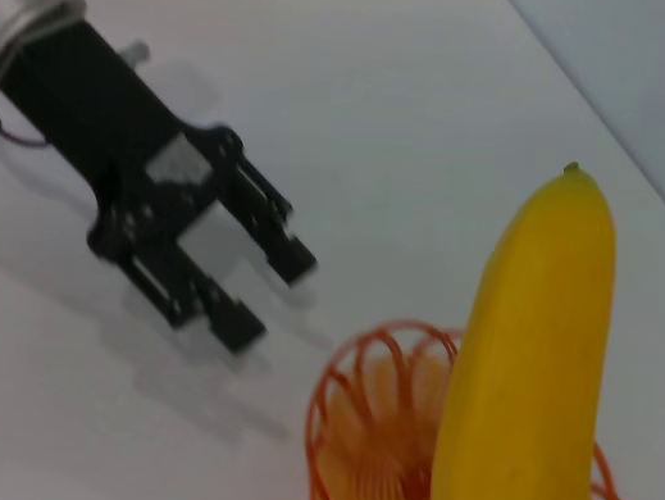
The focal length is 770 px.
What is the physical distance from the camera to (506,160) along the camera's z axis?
0.506m

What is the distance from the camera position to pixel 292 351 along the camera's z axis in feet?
1.206

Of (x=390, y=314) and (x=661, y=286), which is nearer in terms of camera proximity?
(x=390, y=314)

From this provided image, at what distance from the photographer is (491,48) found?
0.599 metres

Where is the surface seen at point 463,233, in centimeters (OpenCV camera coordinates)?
(7.6, -0.9, 44.9)

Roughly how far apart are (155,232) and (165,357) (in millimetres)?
83

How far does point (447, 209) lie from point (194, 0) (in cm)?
24.4

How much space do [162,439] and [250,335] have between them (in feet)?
0.207

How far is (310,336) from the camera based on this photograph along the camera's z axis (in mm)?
376

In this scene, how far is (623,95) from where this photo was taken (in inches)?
21.51

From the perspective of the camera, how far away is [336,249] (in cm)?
41.9

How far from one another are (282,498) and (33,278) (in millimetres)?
154

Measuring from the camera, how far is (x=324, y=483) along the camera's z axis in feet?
1.051

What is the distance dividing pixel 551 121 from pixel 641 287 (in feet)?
0.494

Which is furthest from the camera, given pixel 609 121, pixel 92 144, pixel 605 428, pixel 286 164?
pixel 609 121

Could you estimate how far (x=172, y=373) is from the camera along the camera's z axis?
34.6cm

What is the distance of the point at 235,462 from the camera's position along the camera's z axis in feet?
1.067

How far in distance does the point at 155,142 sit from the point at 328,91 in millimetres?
232

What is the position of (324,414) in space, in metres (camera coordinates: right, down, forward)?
(-0.003, 0.073, 0.344)

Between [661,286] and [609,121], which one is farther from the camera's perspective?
[609,121]

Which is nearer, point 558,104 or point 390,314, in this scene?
point 390,314

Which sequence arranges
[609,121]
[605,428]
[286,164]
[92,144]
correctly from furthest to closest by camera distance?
[609,121], [286,164], [605,428], [92,144]

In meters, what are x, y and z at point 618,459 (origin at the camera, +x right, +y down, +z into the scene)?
(0.134, 0.098, 0.368)
